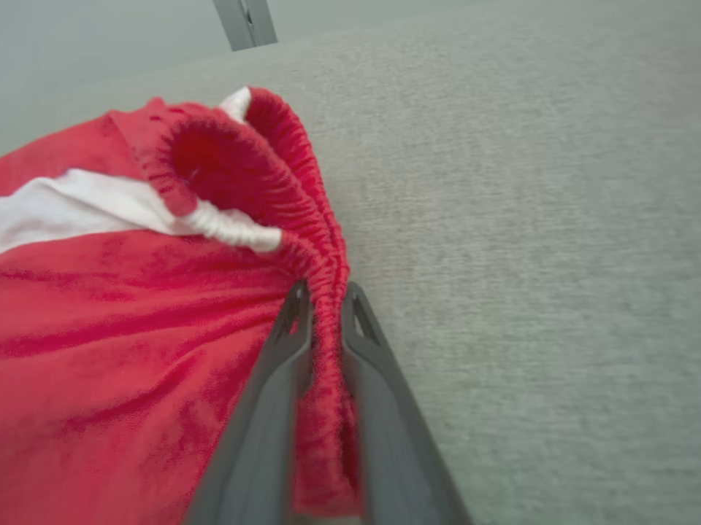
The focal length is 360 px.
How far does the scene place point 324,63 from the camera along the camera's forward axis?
0.223m

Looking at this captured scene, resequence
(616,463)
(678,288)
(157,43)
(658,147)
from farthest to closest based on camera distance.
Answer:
(157,43) > (658,147) > (678,288) > (616,463)

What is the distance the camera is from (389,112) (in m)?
0.172

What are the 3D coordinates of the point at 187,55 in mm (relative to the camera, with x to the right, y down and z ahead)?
(-261, -335, 550)

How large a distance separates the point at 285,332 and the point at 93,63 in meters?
0.710

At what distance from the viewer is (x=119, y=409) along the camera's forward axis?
96 mm

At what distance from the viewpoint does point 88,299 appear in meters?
0.118

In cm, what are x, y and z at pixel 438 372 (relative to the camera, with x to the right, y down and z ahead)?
(2.3, 3.0, 10.0)

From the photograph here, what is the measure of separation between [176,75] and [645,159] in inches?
11.14

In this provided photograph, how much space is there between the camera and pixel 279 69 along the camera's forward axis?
0.229 metres

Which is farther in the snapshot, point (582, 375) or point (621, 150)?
point (621, 150)

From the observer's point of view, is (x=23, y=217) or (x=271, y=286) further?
(x=23, y=217)

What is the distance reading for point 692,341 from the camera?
98 mm

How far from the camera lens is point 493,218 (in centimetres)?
12.7

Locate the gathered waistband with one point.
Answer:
[312,240]

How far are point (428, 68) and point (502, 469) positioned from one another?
18.7 cm

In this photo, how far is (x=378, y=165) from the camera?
15.0 cm

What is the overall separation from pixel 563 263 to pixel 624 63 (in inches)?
5.05
